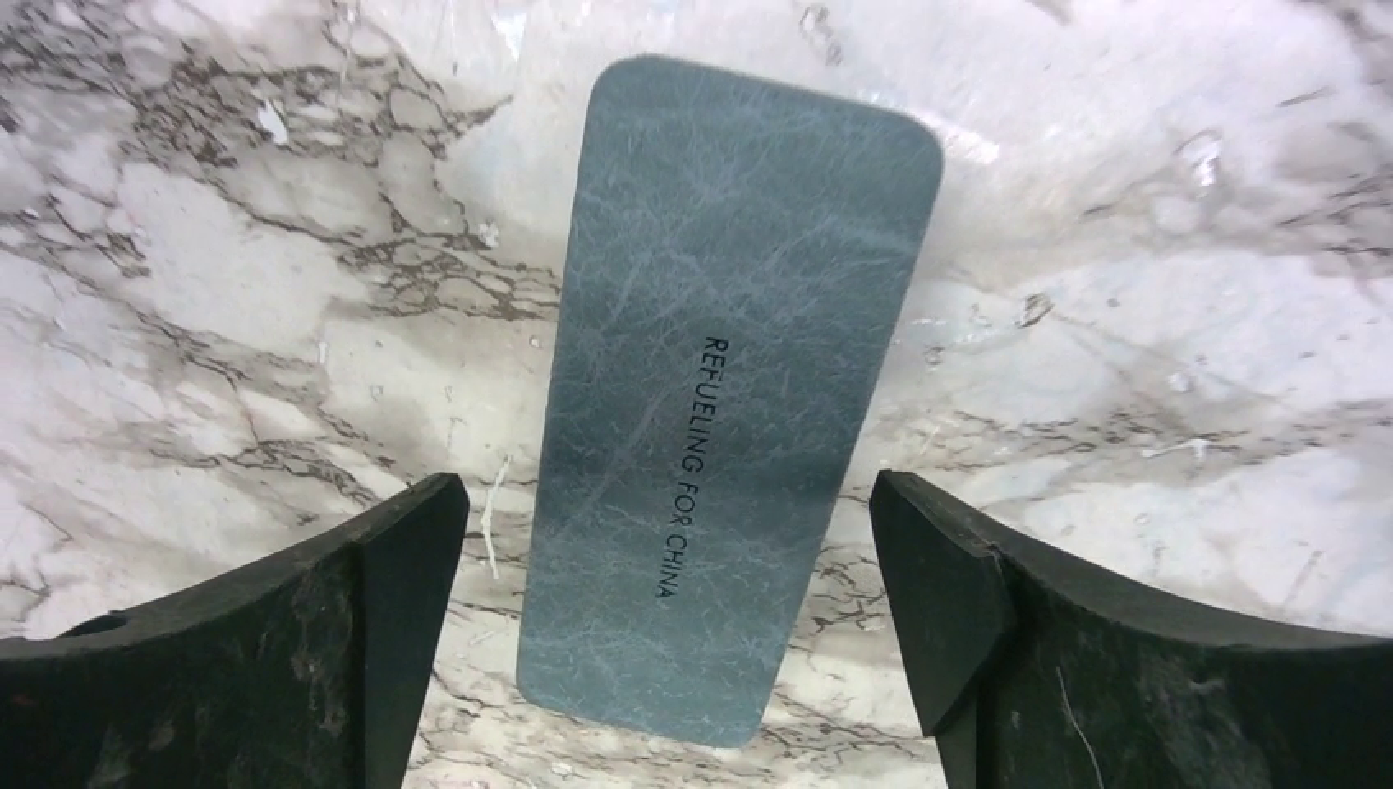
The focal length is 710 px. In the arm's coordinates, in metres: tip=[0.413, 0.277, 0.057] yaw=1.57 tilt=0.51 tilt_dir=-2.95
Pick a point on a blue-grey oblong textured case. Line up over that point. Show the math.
Blue-grey oblong textured case: pixel (756, 189)
Spot straight below the gripper: (672, 474)
Error right in the image ~ 0.016 m
Error up in the image ~ 0.060 m
Image right, in the arm's axes = (cos(yaw), sin(yaw)) = (cos(1.57), sin(1.57)) = (0.001, 1.000)
Image up, in the arm's axes = (-sin(yaw), cos(yaw)) = (-1.000, 0.001)
Move = error right * image right + error up * image up = 0.016 * (0.001, 1.000) + 0.060 * (-1.000, 0.001) = (-0.060, 0.016) m
Target = tip + move = (0.413, 0.277) + (-0.060, 0.016) = (0.353, 0.293) m
Distance to move = sqrt((-0.060)**2 + 0.016**2) = 0.062 m
Lined up to begin with (within 0.02 m)? 0.062 >= 0.02, so no
